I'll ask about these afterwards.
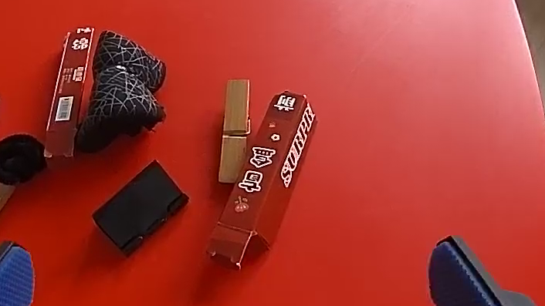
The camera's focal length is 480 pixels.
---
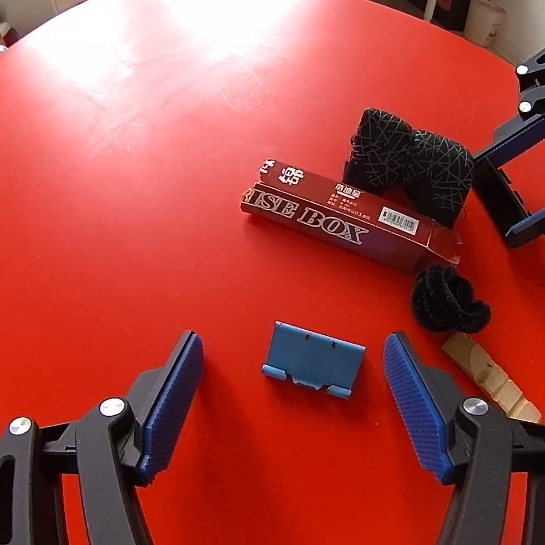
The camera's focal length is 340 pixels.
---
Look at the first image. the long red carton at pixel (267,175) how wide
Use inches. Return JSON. {"result_in": 1.0}
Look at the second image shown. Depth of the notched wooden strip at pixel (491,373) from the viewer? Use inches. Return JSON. {"result_in": 4.4}
